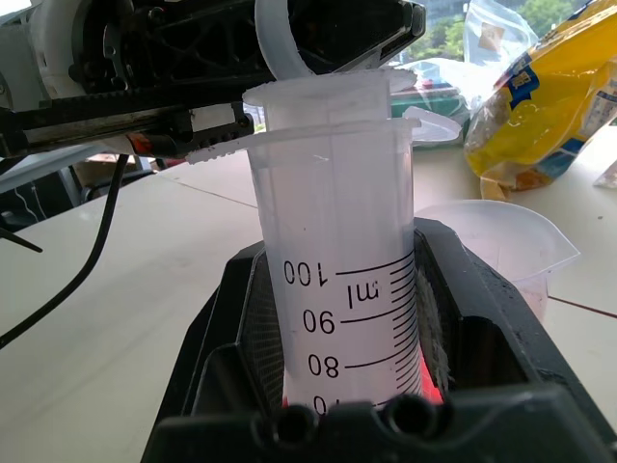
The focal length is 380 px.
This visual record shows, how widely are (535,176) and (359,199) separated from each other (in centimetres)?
37.1

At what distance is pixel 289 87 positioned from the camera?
0.233 feet

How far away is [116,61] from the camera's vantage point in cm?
10.2

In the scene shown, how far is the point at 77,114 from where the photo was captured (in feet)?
0.28

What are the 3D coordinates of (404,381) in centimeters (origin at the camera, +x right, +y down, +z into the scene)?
(2.2, 3.4, 8.5)

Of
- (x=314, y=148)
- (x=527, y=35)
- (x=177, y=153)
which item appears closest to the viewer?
(x=314, y=148)

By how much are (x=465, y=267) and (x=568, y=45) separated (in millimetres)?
352

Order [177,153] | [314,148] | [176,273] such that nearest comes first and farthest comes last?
[314,148] → [177,153] → [176,273]

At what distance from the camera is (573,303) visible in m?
0.23

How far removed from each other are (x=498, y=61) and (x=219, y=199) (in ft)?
1.14

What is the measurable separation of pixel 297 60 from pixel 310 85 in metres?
0.01

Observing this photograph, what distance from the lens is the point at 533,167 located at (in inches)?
14.38

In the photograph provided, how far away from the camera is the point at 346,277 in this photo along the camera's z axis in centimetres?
7.5

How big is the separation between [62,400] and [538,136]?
409 mm

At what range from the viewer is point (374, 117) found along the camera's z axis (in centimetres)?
7.4

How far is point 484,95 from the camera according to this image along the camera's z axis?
418 millimetres

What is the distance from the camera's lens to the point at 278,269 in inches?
3.18

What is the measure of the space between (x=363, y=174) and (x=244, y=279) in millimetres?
32

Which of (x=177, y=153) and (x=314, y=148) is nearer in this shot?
(x=314, y=148)

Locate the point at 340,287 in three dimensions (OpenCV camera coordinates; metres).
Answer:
(0.007, 0.012, 0.076)

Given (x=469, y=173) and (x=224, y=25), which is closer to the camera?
(x=224, y=25)

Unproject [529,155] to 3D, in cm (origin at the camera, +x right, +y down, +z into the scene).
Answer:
(20.9, -6.8, 35.5)

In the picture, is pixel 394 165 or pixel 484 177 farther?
pixel 484 177
